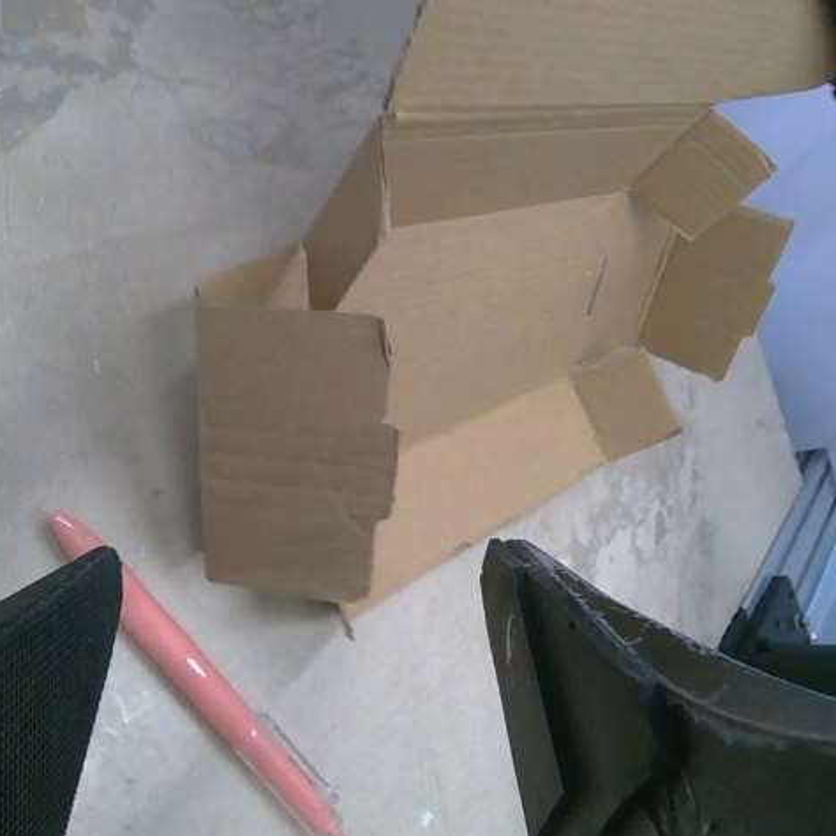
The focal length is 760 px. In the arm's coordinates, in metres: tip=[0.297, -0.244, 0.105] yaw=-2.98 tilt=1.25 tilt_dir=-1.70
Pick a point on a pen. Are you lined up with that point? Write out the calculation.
Pen: at (147, 621)
Going straight down, the gripper lands at: (103, 585)
Gap right in the picture ≈ 0.012 m
Gap up in the picture ≈ -0.010 m
Picture right, in the arm's axes = (cos(yaw), sin(yaw)) = (cos(-2.98), sin(-2.98)) = (-0.987, -0.161)
Picture up, in the arm's axes = (-sin(yaw), cos(yaw)) = (0.161, -0.987)
Move = gap right · picture right + gap up · picture up = 0.012 · (-0.987, -0.161) + (-0.010) · (0.161, -0.987) = (-0.013, 0.008) m
Target = tip + move = (0.297, -0.244) + (-0.013, 0.008) = (0.284, -0.236) m
Length of the move = √((-0.013)² + 0.008²) = 0.015 m
Lined up (within 0.02 m)? 0.015 < 0.02, so yes
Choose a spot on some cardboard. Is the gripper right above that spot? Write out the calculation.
Cardboard: at (537, 246)
Going straight down, the gripper lands at: (103, 585)
Gap right in the picture ≈ 0.139 m
Gap up in the picture ≈ 0.137 m
Picture right, in the arm's axes = (cos(yaw), sin(yaw)) = (cos(-2.98), sin(-2.98)) = (-0.987, -0.161)
Picture up, in the arm's axes = (-sin(yaw), cos(yaw)) = (0.161, -0.987)
Move = gap right · picture right + gap up · picture up = 0.139 · (-0.987, -0.161) + 0.137 · (0.161, -0.987) = (-0.115, -0.158) m
Target = tip + move = (0.297, -0.244) + (-0.115, -0.158) = (0.182, -0.402) m
Length of the move = √((-0.115)² + (-0.158)²) = 0.195 m
Lined up (within 0.02 m)? 0.195 ≥ 0.02, so no
